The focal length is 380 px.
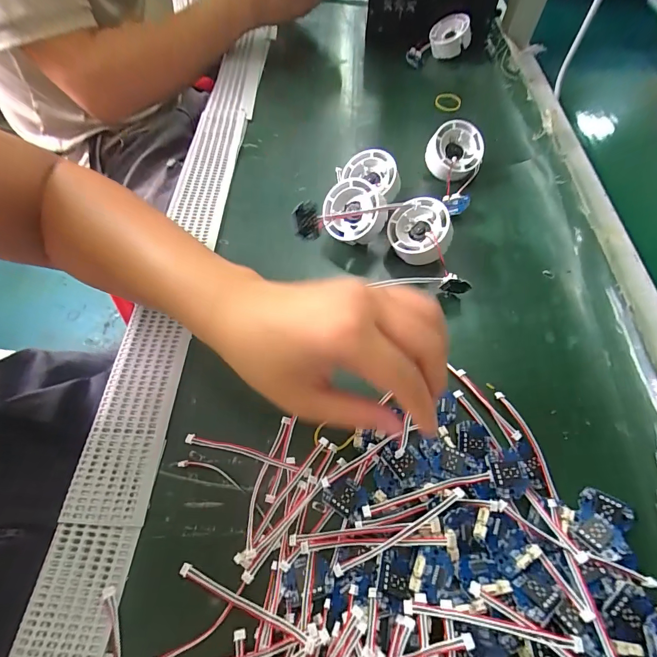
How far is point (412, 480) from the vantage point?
242mm

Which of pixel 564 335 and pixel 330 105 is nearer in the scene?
pixel 564 335

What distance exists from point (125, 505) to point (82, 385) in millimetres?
203

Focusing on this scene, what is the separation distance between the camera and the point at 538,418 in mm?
273

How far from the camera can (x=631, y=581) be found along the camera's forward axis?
214 mm

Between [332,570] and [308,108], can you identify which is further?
[308,108]

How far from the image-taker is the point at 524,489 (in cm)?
23.6

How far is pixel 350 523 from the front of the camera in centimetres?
23.4

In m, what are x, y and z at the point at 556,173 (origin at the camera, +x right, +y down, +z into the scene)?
(0.241, -0.164, 0.396)

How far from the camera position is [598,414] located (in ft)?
0.89

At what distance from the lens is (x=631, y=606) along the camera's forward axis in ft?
0.68

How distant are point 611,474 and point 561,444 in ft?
0.11

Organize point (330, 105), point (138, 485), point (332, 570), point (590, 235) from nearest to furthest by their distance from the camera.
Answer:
1. point (332, 570)
2. point (138, 485)
3. point (590, 235)
4. point (330, 105)

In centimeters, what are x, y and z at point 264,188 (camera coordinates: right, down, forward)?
(-6.8, -14.9, 40.1)

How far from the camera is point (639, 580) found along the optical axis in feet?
0.70

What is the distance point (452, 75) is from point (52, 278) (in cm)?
127.3

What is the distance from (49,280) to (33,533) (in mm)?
1182

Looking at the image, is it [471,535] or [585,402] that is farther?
[585,402]

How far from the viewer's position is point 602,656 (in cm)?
19.3

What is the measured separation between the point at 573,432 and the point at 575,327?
0.297ft

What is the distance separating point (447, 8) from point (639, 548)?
662 mm

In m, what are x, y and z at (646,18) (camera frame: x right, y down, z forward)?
(0.592, -0.577, 0.699)

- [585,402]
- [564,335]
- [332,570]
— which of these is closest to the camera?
[332,570]
